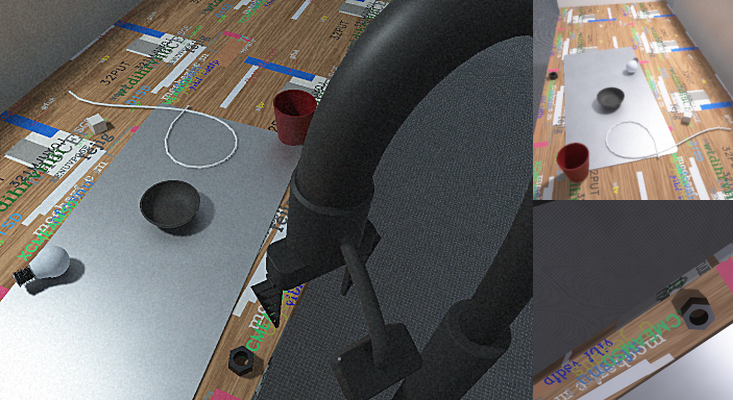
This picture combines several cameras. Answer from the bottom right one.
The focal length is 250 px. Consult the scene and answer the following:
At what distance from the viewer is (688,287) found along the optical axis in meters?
0.276

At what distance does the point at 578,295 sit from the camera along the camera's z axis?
49.36 inches

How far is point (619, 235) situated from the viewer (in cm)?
110.8

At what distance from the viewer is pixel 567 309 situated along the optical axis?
129.5 centimetres

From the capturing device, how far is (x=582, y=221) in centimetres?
109.2

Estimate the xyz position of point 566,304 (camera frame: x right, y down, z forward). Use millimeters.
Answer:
(-332, 22, 1282)

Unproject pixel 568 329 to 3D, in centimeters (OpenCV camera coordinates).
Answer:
(-33.6, 15.6, 135.1)

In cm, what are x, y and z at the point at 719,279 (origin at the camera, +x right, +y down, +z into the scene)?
(9.4, -2.2, 26.9)

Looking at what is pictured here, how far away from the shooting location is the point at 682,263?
114.6 cm

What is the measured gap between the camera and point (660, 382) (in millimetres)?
338

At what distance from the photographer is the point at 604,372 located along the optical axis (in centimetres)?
33.9

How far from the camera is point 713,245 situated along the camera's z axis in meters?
1.098
